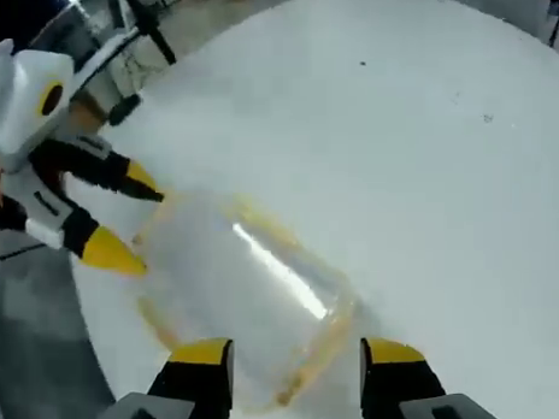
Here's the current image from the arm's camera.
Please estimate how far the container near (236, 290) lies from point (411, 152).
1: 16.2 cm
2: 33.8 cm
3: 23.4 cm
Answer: 3: 23.4 cm
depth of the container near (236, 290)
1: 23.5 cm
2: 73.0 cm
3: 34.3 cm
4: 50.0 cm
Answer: 1: 23.5 cm
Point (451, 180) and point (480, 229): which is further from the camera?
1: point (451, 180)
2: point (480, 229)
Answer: 1: point (451, 180)
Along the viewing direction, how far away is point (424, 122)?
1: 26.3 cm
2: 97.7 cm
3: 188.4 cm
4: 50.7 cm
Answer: 1: 26.3 cm
